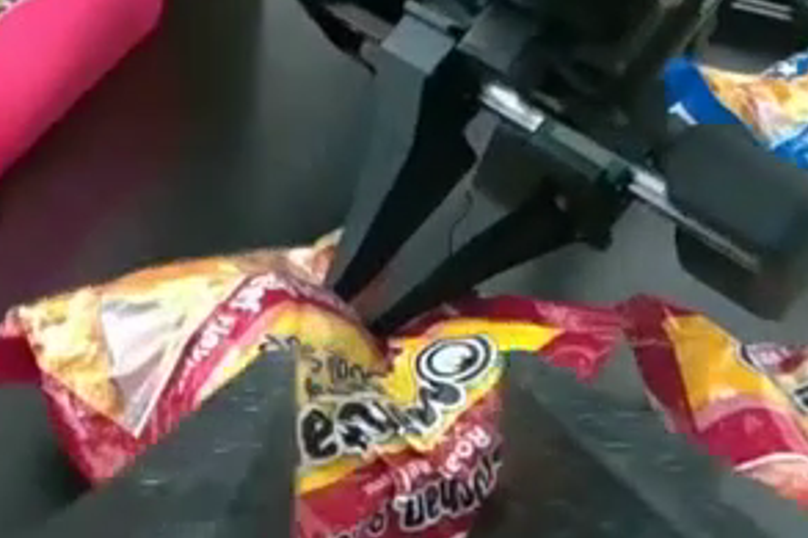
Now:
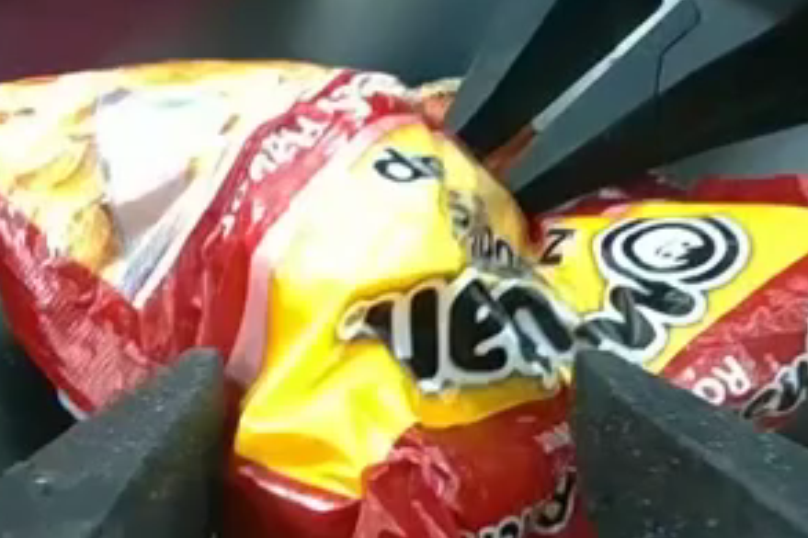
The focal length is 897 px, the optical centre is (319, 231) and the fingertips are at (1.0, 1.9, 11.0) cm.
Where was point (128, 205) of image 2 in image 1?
[125, 376]
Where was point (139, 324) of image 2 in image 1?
[136, 444]
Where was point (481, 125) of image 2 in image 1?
[353, 271]
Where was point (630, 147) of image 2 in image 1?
[444, 284]
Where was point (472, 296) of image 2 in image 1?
[313, 418]
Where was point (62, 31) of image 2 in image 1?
[59, 222]
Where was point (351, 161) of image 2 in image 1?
[247, 343]
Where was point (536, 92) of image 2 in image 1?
[384, 248]
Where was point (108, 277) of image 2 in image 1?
[117, 419]
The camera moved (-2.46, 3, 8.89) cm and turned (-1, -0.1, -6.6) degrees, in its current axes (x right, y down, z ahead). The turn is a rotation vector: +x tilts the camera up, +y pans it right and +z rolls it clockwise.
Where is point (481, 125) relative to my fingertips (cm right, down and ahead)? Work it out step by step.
In image 1: (353, 271)
Lens distortion: small
Corrected for the turn = (353, 271) rotated by (1, 0.1, 6.6) degrees = (351, 259)
Shift in y = 259 − 125 = 134 px
Pixels from centre = 259 − 231 = 28 px
Depth = (focal length × move down − pixels from centre × move ahead) ÷ shift = (897 × 3 − 28 × 8.89) ÷ 134 = (2691 − 248.92) ÷ 134 = 2442.08 ÷ 134 = 18.2 cm
Right of the camera = (x − centre x) × depth ÷ focal length = (481 − 319) × 18.2 ÷ 897 = 3.3 cm
Down from the camera = (y − centre y) × depth ÷ focal length = (125 − 231) × 18.2 ÷ 897 = -2.2 cm
Offset = (right, down, depth) − fingertips = (3.3, -2.2, 18.2) − (1.0, 1.9, 11.0) = (2.3, -4.1, 7.2) cm
Would the fingertips close on that exact spot? no
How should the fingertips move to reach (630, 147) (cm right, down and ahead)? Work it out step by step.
In image 1: (444, 284)
Lens distortion: small
Corrected for the turn = (444, 284) rotated by (1, 0.1, 6.6) degrees = (439, 282)
Shift in x = 439 − 630 = -191 px
Pixels from centre = 439 − 319 = 120 px
Depth = (focal length × move right − pixels from centre × move ahead) ÷ shift = (897 × (-2.46) − 120 × 8.89) ÷ (-191) = (-2206.62 − 1066.8) ÷ (-191) = -3273.42 ÷ (-191) = 17.1 cm
Right of the camera = (x − centre x) × depth ÷ focal length = (630 − 319) × 17.1 ÷ 897 = 5.9 cm
Down from the camera = (y − centre y) × depth ÷ focal length = (147 − 231) × 17.1 ÷ 897 = -1.6 cm
Offset = (right, down, depth) − fingertips = (5.9, -1.6, 17.1) − (1.0, 1.9, 11.0) = (4.9, -3.5, 6.1) cm
Would the fingertips close on that exact spot? no
